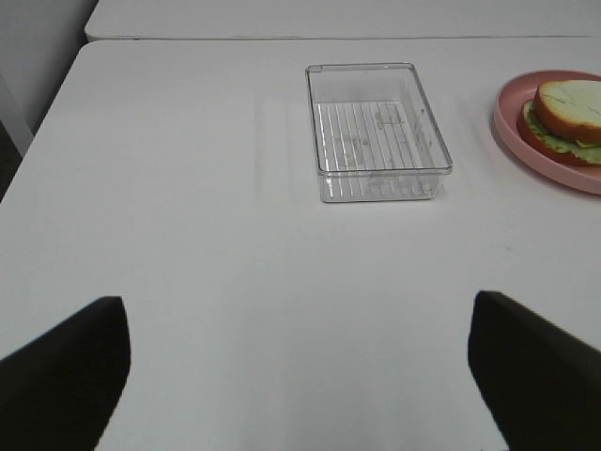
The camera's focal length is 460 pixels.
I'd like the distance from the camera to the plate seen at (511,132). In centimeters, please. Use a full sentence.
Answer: The distance from the camera to the plate seen at (511,132) is 52.0 cm.
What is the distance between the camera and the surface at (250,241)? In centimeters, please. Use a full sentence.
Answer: In this image, the depth of the surface at (250,241) is roughly 44.3 cm.
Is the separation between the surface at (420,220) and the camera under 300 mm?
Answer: No
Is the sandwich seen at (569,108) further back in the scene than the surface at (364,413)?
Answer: Yes
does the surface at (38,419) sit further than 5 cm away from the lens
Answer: Yes
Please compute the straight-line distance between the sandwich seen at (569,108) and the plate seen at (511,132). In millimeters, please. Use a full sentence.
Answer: The actual distance between the sandwich seen at (569,108) and the plate seen at (511,132) is close to 64 mm.
